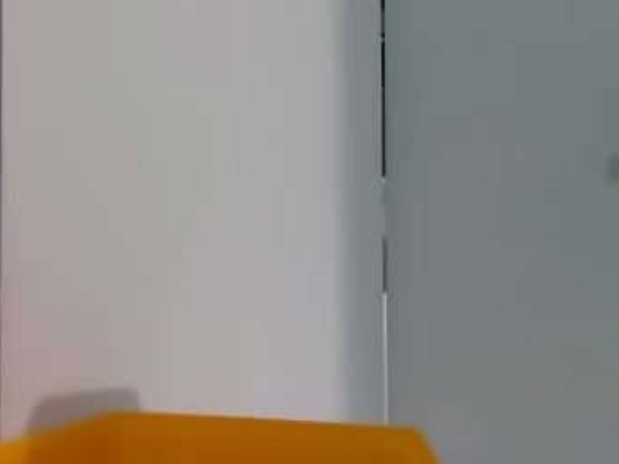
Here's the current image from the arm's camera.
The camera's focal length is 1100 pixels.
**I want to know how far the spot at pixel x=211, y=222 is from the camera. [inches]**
about 27.6 in

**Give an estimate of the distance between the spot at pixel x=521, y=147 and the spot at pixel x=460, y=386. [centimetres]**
about 19.4 cm

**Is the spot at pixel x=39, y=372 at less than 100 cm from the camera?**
yes

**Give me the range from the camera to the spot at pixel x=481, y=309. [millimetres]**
about 858 mm

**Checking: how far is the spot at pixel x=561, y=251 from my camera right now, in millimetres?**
about 826 mm

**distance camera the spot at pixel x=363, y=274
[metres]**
about 0.867 m

